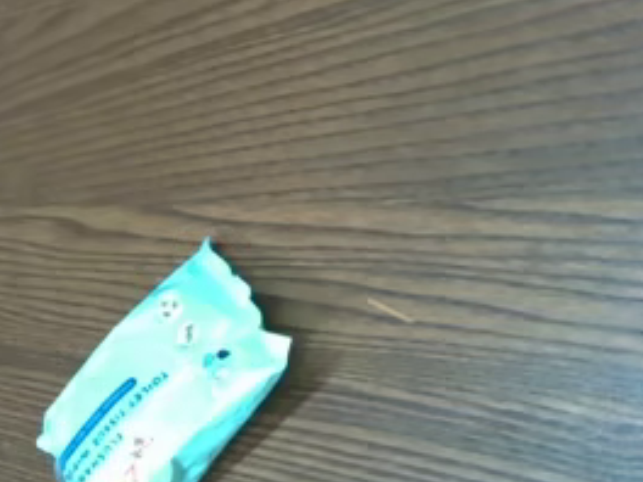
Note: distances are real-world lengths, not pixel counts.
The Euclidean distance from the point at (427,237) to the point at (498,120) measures 2.0 in.
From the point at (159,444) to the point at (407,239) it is 4.7 in.
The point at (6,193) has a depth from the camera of 16.6 in.
